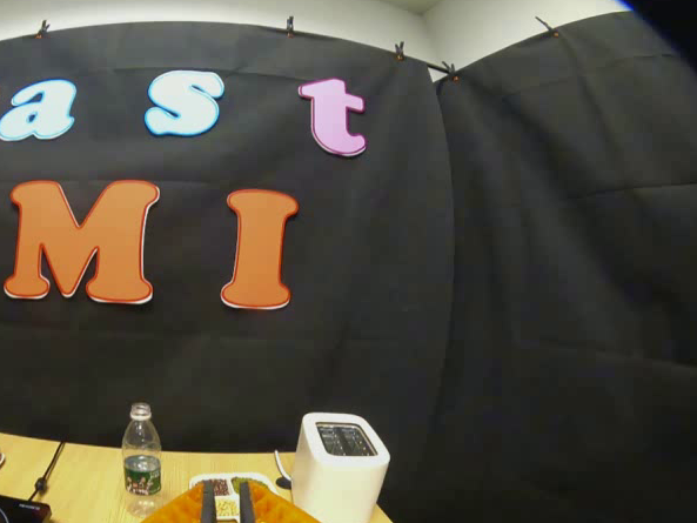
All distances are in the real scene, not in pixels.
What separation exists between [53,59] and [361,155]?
95.1 centimetres

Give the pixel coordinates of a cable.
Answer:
(48, 471)

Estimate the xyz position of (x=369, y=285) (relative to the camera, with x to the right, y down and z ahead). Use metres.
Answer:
(0.056, 0.067, 0.985)

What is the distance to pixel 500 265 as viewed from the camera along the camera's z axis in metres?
0.936

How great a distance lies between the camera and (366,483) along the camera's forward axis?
0.474 meters

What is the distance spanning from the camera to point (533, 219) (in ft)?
2.885

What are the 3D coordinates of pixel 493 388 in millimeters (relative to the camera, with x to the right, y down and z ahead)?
(390, 331, 859)

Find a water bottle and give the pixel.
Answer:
[140, 457]

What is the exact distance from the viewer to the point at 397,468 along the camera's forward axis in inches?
36.68

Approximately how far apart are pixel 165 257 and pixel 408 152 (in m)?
0.761

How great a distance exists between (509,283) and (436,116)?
2.010 ft

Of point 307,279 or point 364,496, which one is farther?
point 307,279

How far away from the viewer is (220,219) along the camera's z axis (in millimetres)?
828

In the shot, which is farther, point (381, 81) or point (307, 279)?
point (381, 81)

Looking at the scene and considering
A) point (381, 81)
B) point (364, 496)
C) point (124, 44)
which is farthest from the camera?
point (381, 81)

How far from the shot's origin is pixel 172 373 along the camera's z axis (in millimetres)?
752

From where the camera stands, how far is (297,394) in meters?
0.893

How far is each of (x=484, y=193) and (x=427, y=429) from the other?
75.9 centimetres

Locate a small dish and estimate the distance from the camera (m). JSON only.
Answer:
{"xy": [225, 483], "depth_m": 0.535}

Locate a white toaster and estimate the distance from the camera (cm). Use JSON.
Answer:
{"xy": [339, 469], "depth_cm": 46.9}

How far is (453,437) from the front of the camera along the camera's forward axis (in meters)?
0.896
